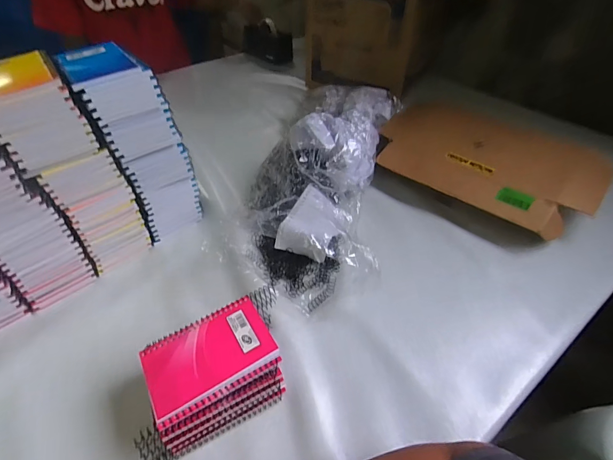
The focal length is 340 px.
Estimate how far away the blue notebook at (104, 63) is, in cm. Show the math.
Edges: (62, 72), (149, 67)
True size ≈ 11.3 cm
Apparent size = √((149 − 62)² + (72 − 67)²) = 87 px
Distance from the camera = focal length × true size / apparent size = 340 × 11.3 / 87 = 44.2 cm
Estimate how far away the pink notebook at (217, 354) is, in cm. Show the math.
Edges: (147, 392), (264, 322)
True size ≈ 14.6 cm
Apparent size = √((264 − 147)² + (392 − 322)²) = 136 px
Distance from the camera = focal length × true size / apparent size = 340 × 14.6 / 136 = 36.5 cm
